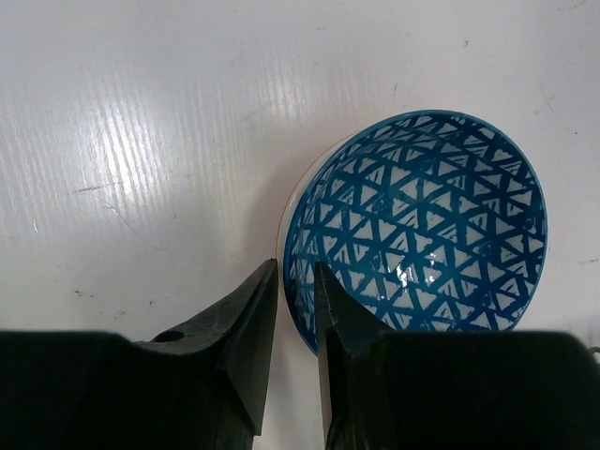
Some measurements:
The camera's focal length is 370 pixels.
the blue-white patterned bowl at (417, 226) z-depth (cm): 21
the blue-white patterned bowl at (417, 226) offset left or right (cm; use signs: + is left): -7
